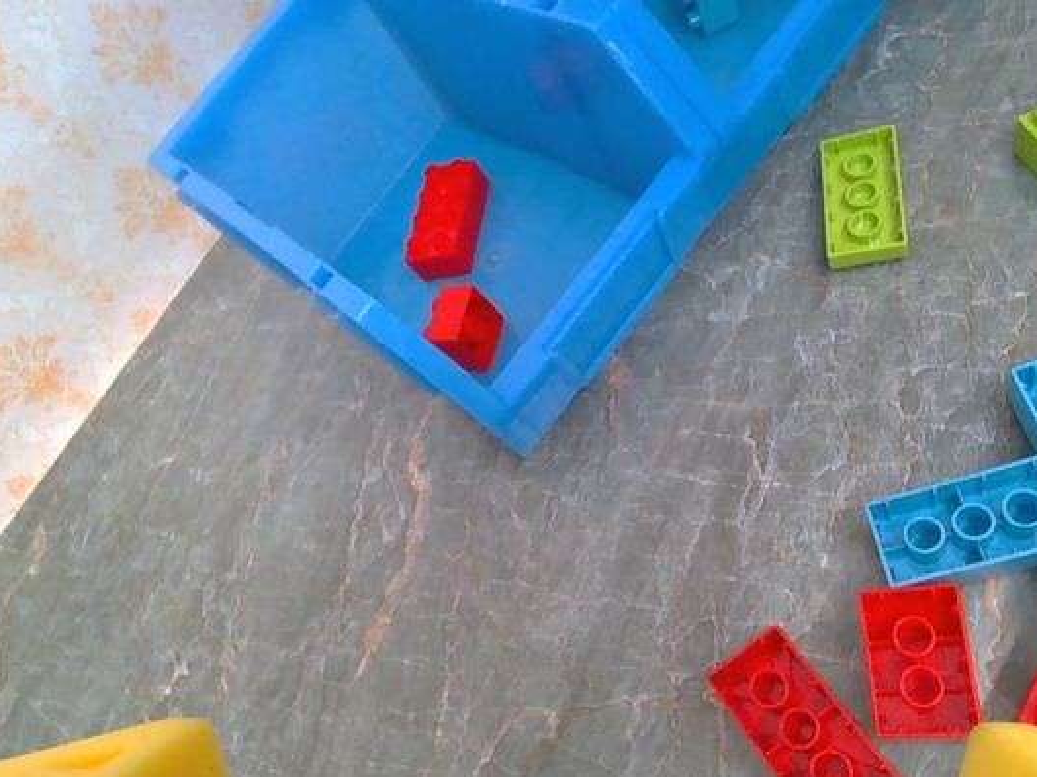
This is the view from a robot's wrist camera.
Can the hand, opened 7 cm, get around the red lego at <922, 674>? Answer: yes
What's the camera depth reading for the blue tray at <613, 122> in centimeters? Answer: 33.7 cm
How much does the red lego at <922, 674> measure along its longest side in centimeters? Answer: 4.7 cm
